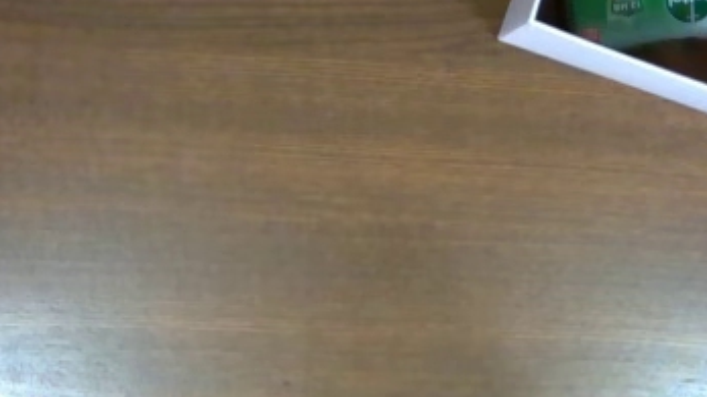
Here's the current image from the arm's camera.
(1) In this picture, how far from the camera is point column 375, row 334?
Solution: 0.405 meters
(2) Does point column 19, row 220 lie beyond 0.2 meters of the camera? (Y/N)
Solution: Y
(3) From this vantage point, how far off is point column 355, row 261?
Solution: 0.399 meters
